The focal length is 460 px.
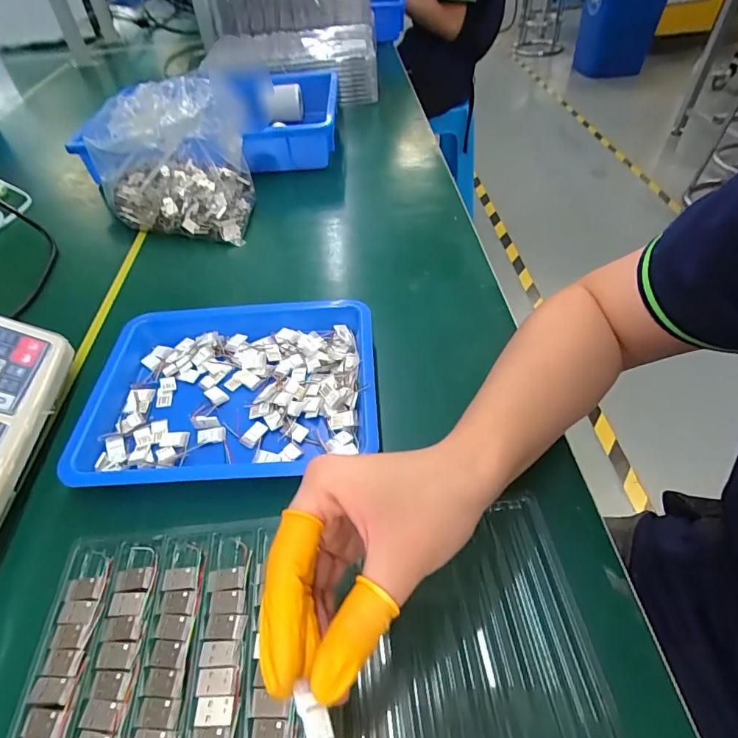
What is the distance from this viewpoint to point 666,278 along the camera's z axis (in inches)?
11.13

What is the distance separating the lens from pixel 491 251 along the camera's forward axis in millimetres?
1797

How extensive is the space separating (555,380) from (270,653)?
9.19 inches

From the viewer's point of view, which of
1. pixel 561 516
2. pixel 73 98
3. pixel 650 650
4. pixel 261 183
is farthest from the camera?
pixel 73 98

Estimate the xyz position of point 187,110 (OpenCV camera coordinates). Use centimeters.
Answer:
(-18.7, -26.7, 46.9)

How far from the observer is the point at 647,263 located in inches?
11.78

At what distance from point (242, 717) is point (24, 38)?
1.84 m

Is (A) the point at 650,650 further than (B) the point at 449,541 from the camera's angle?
Yes

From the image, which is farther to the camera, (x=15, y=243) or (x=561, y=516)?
(x=15, y=243)

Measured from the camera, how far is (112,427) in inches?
13.53

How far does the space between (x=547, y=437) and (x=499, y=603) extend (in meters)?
0.10

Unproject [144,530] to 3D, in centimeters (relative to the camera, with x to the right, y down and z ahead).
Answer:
(-14.8, 10.6, 29.8)

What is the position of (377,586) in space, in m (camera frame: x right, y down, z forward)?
(0.003, 0.085, 0.180)

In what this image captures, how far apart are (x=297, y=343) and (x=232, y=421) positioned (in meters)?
0.09

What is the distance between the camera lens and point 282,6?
89.8cm

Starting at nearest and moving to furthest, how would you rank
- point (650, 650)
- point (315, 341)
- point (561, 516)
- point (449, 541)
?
point (449, 541), point (650, 650), point (561, 516), point (315, 341)

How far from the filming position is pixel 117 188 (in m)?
0.57

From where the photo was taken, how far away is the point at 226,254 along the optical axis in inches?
21.02

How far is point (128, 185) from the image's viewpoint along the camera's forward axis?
568 millimetres

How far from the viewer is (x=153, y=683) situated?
0.23 m

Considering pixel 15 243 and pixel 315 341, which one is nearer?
pixel 315 341

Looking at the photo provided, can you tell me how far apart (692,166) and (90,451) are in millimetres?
2513

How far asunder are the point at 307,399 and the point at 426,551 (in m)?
0.18
